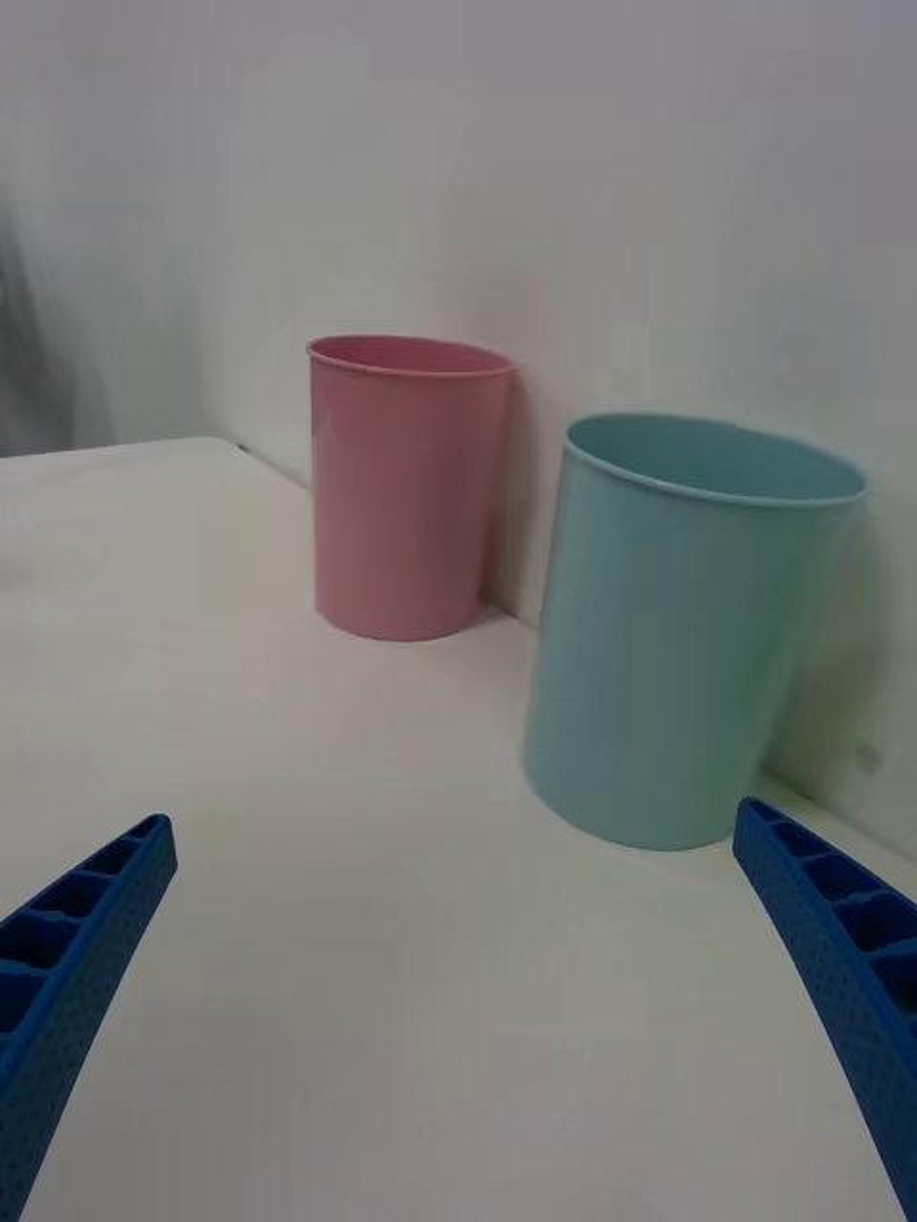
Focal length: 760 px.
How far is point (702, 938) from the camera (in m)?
0.39
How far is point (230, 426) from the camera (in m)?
1.02
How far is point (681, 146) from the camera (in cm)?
45.5
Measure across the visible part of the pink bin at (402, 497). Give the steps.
Real span: about 26.1 cm
Opposite edges: (412, 338), (412, 640)
Span in the image = 640 - 338 = 302 px
